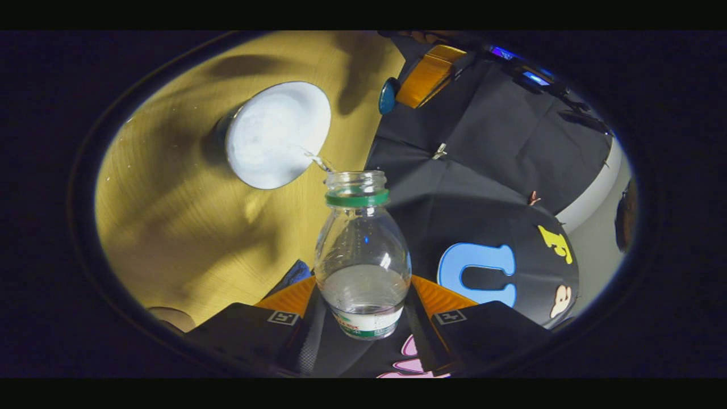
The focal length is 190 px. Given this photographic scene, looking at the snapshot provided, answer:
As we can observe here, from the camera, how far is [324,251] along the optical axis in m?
0.10

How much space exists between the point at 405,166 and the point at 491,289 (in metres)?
0.58

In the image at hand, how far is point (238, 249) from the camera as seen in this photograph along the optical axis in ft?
0.50

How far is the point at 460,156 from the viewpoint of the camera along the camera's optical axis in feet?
1.86

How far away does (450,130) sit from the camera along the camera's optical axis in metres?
0.61

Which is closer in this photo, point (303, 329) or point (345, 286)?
point (303, 329)

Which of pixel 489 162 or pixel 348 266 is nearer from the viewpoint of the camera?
pixel 348 266

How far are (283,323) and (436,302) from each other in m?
0.08

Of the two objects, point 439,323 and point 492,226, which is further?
point 492,226

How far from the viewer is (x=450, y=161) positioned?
0.58 metres

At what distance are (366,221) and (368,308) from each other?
2.40 inches

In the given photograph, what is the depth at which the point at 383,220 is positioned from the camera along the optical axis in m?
0.09

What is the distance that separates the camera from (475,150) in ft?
1.82

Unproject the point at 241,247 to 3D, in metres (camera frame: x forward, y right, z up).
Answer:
(0.155, -0.131, -0.046)

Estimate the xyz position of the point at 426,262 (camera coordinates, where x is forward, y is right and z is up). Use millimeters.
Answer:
(501, 188, -181)

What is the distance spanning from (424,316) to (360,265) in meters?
0.05

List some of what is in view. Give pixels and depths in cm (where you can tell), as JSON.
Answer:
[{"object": "lid", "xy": [388, 95]}, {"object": "bottle", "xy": [362, 255], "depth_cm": 8.9}, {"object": "teacup", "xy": [276, 133]}]

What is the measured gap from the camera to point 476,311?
0.212 feet
